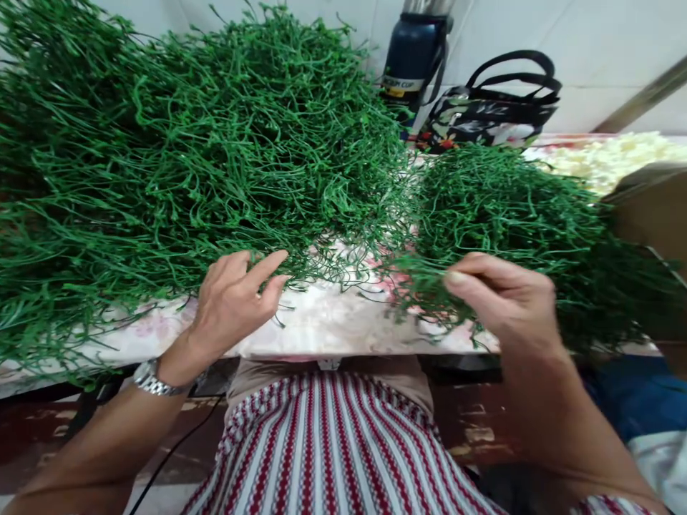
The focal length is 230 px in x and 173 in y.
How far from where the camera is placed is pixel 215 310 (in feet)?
0.659

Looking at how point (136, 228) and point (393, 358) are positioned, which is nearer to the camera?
point (136, 228)

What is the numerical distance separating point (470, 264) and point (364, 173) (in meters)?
0.223

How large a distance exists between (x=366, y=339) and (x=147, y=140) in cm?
43.8

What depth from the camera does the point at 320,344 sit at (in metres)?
0.286

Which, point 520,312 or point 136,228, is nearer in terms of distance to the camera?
point 520,312

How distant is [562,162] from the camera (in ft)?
1.675

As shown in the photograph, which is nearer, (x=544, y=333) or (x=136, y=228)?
(x=544, y=333)

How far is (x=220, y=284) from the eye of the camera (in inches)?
8.14

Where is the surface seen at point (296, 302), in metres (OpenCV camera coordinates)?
(-0.067, 0.082, 0.314)

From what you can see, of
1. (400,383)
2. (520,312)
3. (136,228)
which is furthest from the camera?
(400,383)

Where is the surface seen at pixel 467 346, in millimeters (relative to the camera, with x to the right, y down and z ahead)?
(155, 149, 301)

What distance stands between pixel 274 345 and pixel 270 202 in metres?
0.260

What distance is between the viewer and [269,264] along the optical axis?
22.5 cm

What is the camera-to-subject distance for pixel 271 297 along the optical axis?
0.751ft

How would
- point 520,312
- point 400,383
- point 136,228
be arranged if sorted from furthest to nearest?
point 400,383 → point 136,228 → point 520,312

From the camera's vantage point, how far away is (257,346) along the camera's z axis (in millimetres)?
277

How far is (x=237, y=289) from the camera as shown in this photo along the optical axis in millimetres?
201

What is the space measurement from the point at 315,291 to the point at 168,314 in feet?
0.656

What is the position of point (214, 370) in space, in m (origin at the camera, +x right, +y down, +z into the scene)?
(-0.536, 0.615, 0.909)

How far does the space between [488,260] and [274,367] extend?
450mm

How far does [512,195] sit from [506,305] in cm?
20.8

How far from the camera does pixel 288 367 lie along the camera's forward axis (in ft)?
1.403
